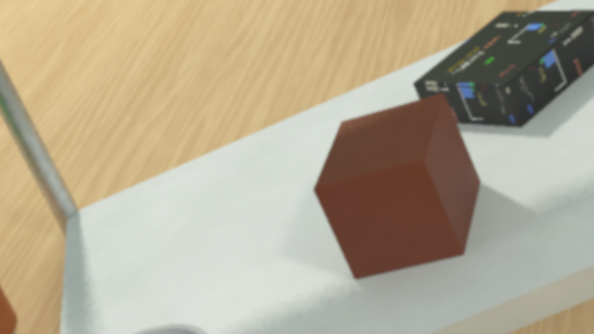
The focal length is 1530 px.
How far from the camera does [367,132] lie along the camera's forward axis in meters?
0.773

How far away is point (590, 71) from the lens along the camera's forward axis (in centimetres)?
86.5

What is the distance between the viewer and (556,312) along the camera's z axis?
69.5cm

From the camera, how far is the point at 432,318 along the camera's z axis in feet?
2.305

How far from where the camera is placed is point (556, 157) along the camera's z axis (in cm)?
79.2

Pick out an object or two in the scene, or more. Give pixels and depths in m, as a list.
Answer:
- box [516,65]: 0.843 m
